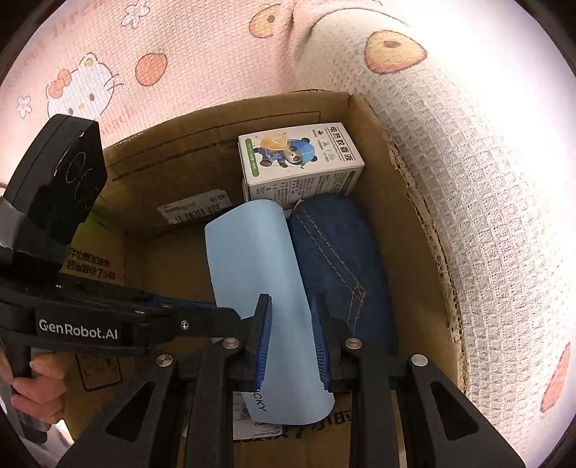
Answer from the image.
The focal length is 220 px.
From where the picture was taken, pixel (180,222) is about 27.9 centimetres away.
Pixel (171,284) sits 27.8 centimetres from the camera.
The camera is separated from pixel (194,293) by 27.6 centimetres.
